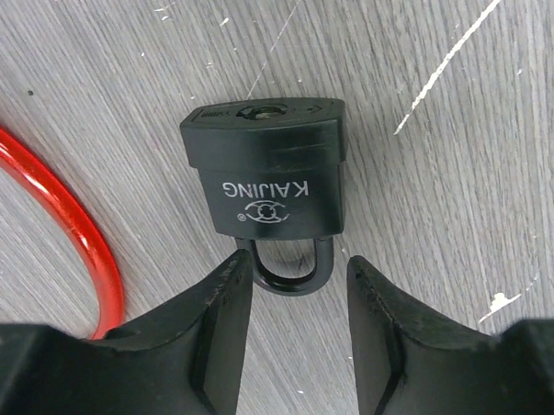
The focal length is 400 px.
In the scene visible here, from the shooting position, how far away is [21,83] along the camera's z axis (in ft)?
0.565

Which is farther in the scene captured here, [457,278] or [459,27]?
[457,278]

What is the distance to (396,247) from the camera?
6.80 inches

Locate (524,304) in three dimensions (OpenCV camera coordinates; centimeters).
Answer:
(11.4, 4.4, 17.3)

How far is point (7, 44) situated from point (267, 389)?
0.219m

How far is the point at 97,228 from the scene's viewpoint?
0.204m

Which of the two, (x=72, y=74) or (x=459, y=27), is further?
(x=72, y=74)

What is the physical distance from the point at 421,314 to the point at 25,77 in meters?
0.178

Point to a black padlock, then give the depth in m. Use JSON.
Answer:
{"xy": [266, 171], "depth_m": 0.135}

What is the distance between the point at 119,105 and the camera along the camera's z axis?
16.7 centimetres

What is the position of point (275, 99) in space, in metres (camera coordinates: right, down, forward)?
(0.000, -0.040, 0.148)

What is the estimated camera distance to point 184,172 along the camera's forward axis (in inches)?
6.95

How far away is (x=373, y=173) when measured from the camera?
158 millimetres

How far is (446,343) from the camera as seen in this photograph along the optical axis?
65 millimetres

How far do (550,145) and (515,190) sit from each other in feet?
0.067

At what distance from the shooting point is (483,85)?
0.436 ft

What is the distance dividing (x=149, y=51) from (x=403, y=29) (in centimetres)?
9.3

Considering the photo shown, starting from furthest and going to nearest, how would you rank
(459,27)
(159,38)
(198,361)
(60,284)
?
1. (60,284)
2. (159,38)
3. (459,27)
4. (198,361)
